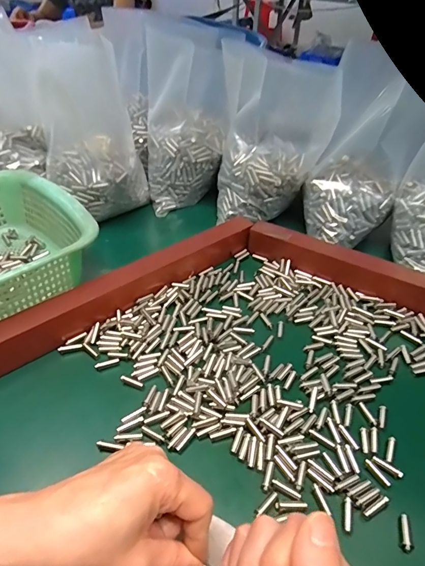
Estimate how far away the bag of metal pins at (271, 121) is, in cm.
48.9
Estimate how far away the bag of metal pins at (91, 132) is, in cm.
49.5
